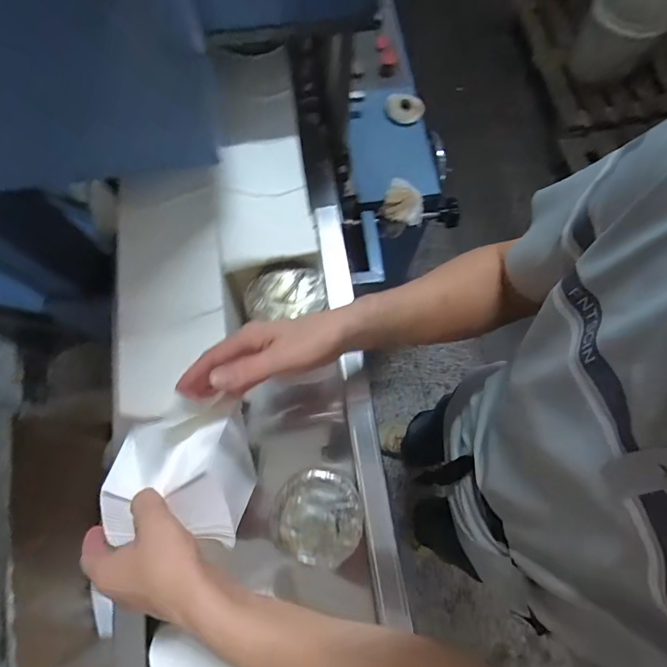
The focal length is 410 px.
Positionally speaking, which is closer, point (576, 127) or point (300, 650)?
point (300, 650)

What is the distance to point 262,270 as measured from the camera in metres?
0.495

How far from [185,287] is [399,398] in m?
1.167

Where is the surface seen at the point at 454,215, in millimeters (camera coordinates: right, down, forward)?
(248, -242, 840)

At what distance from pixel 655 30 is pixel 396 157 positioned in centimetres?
151.0

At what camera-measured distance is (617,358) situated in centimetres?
26.6

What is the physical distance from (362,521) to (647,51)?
2293mm

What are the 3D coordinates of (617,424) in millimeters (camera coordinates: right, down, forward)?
(187, 60, 271)

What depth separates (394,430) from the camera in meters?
1.427

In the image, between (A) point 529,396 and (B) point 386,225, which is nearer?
(A) point 529,396

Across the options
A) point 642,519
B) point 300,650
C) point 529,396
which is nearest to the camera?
point 642,519

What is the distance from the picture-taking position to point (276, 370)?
0.348 meters

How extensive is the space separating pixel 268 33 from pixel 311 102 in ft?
0.657

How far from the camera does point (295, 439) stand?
3.491ft

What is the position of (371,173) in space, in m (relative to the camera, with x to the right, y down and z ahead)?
(0.091, -0.380, 0.976)

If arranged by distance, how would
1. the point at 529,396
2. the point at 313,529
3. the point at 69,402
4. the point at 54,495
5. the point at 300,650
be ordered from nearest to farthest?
1. the point at 300,650
2. the point at 529,396
3. the point at 313,529
4. the point at 54,495
5. the point at 69,402

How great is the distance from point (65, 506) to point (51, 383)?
920mm

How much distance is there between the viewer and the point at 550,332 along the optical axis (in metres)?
0.346

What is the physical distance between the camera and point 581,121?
72.57 inches

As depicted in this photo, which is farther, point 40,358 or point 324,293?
point 40,358

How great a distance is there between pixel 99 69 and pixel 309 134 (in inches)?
13.03

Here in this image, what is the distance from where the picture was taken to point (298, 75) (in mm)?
620

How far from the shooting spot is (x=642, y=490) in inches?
9.79
